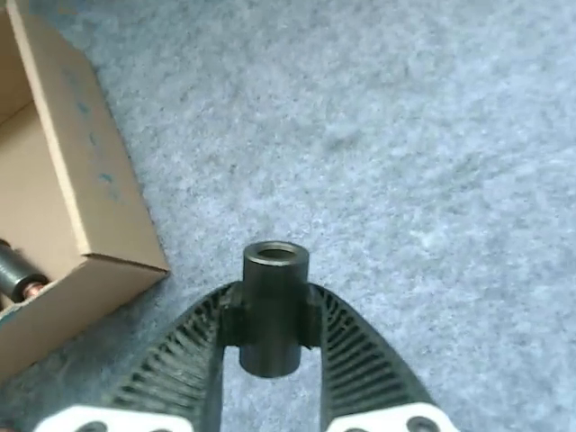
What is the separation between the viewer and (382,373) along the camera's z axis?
0.284 ft

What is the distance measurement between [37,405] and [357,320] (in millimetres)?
181

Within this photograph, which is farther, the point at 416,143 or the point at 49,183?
the point at 49,183

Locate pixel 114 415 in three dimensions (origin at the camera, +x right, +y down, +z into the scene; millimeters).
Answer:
(-32, 35, 72)

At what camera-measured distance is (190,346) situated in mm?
94

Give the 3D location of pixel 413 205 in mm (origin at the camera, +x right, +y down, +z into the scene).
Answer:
(47, -4, 165)

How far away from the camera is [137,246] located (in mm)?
177

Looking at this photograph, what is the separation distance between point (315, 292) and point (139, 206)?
11.8 cm

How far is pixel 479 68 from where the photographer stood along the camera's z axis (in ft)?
0.56

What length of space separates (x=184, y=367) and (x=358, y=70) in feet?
0.50

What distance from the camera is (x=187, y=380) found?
0.275 ft

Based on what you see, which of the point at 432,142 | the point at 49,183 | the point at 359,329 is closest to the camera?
the point at 359,329

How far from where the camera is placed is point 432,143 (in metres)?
0.17

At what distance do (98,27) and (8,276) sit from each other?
0.16m

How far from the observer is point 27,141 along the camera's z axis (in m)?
0.24

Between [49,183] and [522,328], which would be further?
[49,183]

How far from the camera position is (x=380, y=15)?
192mm

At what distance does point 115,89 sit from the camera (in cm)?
23.5

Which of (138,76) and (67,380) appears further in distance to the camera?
(138,76)

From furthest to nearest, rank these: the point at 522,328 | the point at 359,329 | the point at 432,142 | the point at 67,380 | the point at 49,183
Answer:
the point at 49,183 → the point at 67,380 → the point at 432,142 → the point at 522,328 → the point at 359,329

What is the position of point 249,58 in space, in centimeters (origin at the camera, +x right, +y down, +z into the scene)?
(-2.5, -8.2, 21.0)

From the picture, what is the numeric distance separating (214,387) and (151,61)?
20.3 centimetres

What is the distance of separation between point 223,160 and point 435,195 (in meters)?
0.10
